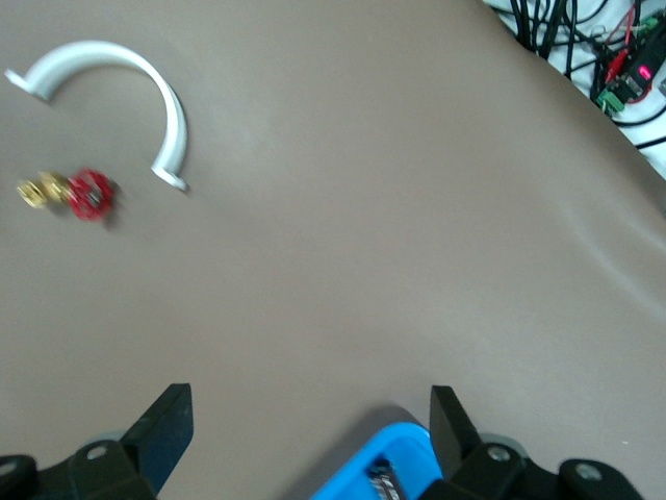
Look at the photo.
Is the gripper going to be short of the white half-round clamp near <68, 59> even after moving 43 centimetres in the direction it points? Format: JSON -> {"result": false}
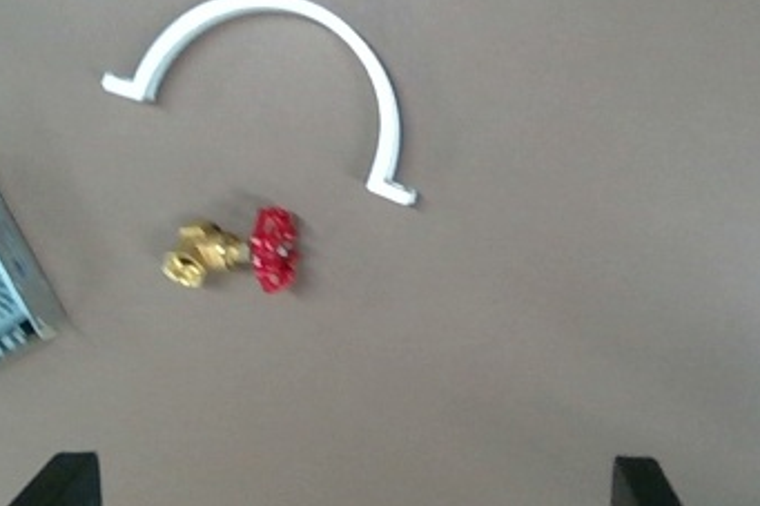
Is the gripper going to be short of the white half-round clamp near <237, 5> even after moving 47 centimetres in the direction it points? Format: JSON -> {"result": false}
